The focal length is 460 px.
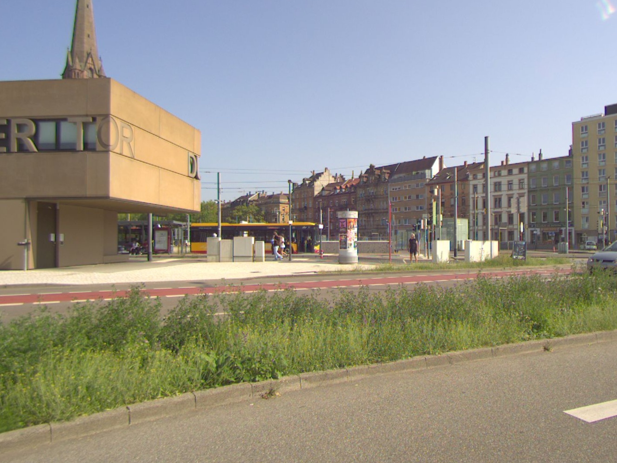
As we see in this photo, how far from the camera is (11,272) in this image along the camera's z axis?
1716 centimetres

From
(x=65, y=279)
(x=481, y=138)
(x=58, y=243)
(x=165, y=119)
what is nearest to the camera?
(x=65, y=279)

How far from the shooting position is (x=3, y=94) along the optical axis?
19904mm

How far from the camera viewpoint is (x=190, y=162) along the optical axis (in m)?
27.2

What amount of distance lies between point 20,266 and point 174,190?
26.3 feet

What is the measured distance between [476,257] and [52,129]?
64.0 ft

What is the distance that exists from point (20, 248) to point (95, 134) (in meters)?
5.29

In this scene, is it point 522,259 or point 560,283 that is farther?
point 522,259

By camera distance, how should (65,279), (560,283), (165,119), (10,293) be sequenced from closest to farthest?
(560,283) → (10,293) → (65,279) → (165,119)

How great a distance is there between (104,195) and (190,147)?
869 cm

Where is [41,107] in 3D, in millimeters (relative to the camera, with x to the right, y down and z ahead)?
(-10803, -4858, 19600)

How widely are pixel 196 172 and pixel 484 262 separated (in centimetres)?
1715

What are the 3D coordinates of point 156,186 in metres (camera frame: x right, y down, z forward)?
(-7.40, -2.14, 23.30)

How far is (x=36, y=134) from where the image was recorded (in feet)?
65.6

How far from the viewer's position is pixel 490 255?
21.6 m

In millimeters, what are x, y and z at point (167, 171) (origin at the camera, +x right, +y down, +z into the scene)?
(-7170, -2980, 24279)

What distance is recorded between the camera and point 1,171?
1979cm

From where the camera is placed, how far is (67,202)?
874 inches

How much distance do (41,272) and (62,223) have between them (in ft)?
16.3

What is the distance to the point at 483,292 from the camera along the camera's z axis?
7.83m

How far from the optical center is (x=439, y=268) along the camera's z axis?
19711mm

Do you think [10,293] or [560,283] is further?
[10,293]

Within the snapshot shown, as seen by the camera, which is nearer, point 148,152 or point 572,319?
point 572,319
